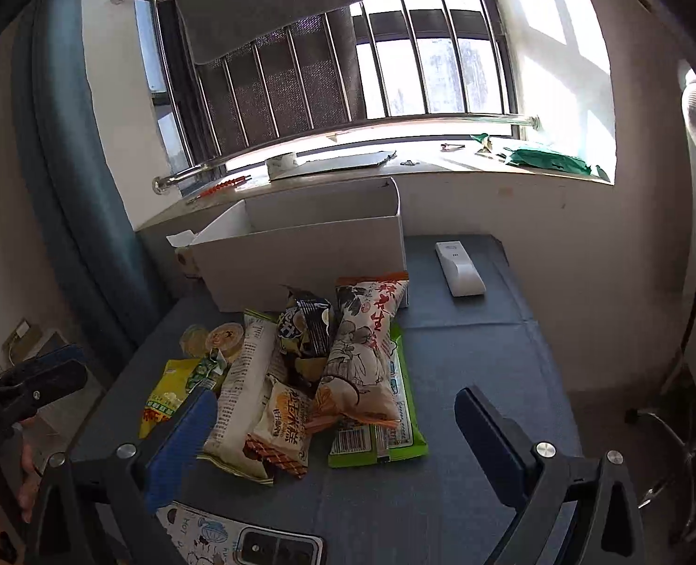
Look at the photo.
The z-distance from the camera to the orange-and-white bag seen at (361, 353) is 21 cm.
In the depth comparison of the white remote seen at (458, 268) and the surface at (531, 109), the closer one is the white remote seen at (458, 268).
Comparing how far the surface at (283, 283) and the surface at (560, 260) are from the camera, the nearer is the surface at (283, 283).
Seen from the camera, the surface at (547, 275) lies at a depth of 51 cm.
